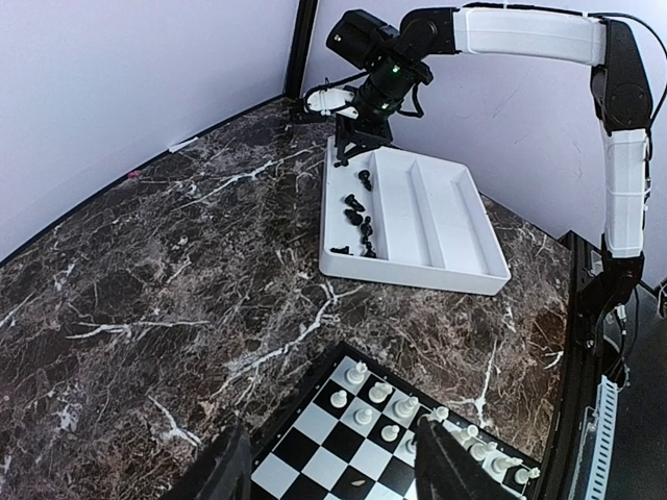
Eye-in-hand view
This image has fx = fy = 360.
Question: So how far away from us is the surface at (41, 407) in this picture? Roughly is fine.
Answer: It's roughly 26 cm from the lens.

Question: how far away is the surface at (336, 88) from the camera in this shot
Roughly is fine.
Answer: I'd say 50 cm.

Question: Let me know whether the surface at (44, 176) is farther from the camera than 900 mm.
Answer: no

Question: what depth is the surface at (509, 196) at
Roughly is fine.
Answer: Estimated at 69 cm.

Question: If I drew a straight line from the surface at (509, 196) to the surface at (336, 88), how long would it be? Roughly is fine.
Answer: ~44 cm

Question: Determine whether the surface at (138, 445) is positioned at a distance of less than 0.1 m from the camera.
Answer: no

